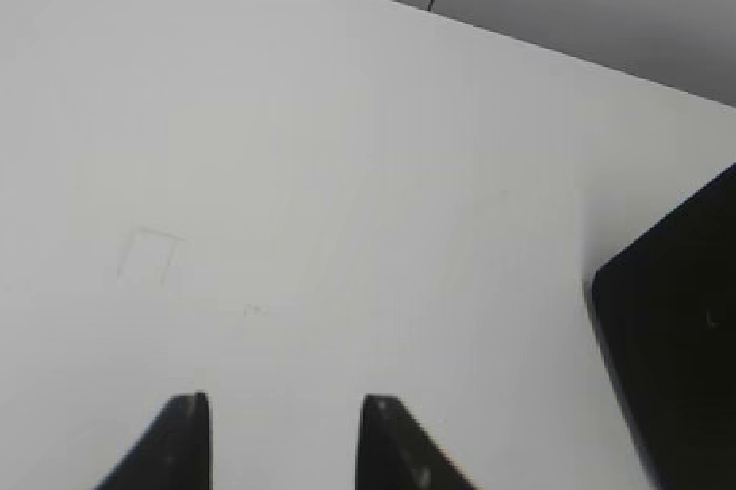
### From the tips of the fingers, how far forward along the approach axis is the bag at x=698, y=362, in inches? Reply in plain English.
In the pointing direction, the distance still to close between the jaws and the bag at x=698, y=362 is 10.0 inches.

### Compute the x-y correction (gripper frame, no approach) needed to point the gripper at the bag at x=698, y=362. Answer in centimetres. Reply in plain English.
In gripper coordinates, pointing the fingers straight at the bag at x=698, y=362 calls for a shift of 21.2 centimetres right and 12.4 centimetres down.

